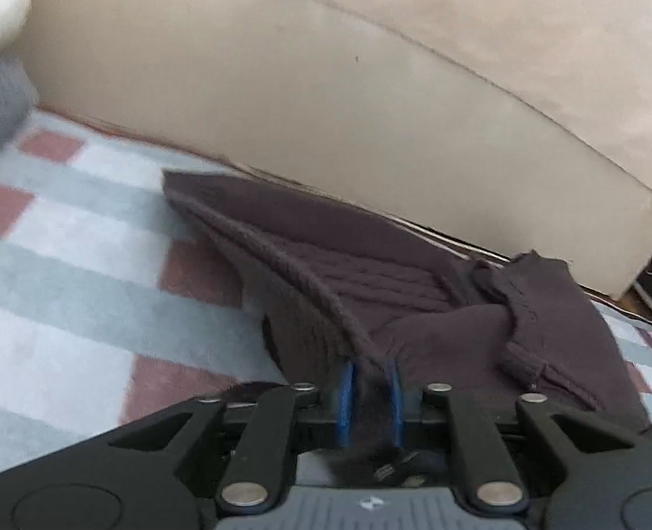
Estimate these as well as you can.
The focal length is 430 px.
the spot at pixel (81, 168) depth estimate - 37 cm
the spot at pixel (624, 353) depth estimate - 57 cm
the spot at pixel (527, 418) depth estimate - 9 cm
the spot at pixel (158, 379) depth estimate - 24 cm
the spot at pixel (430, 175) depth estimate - 60 cm
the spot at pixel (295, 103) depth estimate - 53 cm
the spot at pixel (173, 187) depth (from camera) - 35 cm
